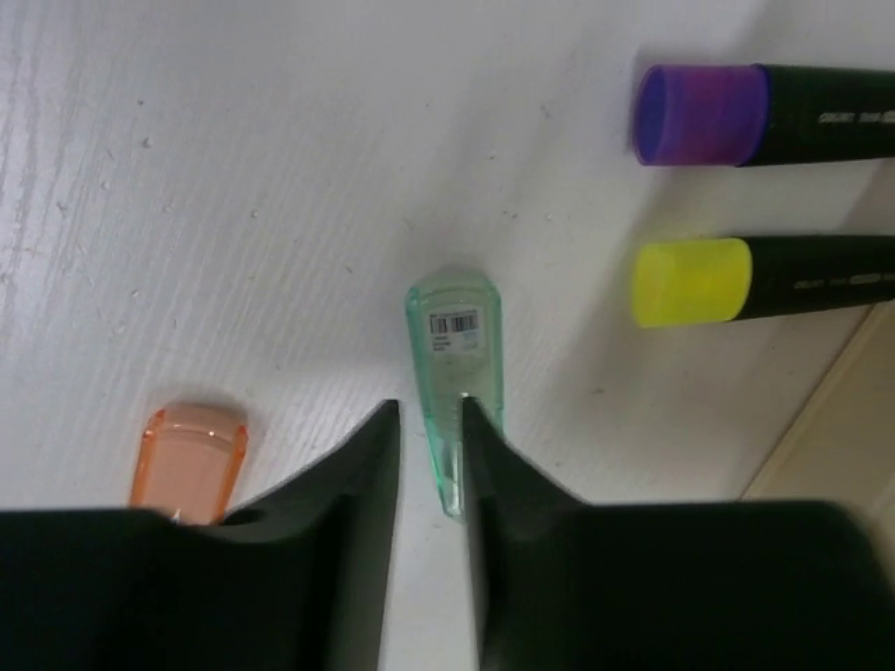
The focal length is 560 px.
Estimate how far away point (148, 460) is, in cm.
14.7
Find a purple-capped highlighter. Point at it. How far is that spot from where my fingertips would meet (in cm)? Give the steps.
Where the fingertips would meet: at (430, 411), depth ≈ 14.9 cm
Purple-capped highlighter: at (701, 115), depth ≈ 14.6 cm
Forward = object depth − fingertip depth = 14.6 − 14.9 = -0.3 cm
Right of the fingertips ≈ 7.2 cm
Down from the fingertips ≈ -7.9 cm
Straight-line distance = √(forward² + right² + down²) = √((-0.3)² + 7.2² + (-7.9)²) = 10.7 cm
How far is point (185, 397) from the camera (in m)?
0.155
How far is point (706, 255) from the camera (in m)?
0.165
